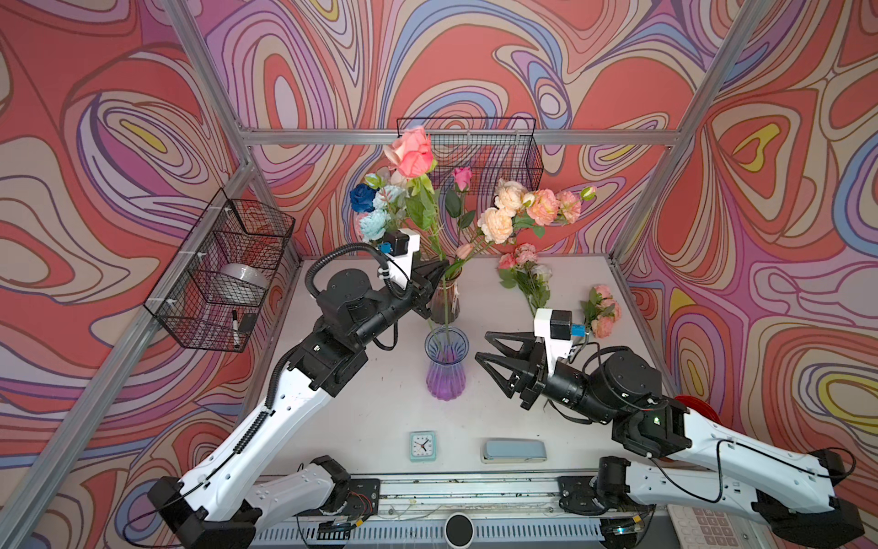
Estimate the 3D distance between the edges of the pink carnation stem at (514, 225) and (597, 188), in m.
0.187
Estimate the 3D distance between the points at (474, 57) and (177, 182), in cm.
73.4
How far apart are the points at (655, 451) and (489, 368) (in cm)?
23.7
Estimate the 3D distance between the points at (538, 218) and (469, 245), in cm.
18.4
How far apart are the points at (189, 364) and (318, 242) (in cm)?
60.0
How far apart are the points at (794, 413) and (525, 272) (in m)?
0.720
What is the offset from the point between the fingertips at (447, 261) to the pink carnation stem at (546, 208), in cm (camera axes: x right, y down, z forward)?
21.1, -12.1, 11.3
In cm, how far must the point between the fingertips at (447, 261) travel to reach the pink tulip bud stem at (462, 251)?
24.7
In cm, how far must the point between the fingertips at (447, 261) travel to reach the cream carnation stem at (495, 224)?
18.5
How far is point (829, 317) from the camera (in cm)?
58.2
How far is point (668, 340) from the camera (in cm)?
100.2
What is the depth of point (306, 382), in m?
0.441
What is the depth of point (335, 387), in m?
0.470
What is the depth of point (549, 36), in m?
0.789
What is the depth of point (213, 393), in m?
0.809
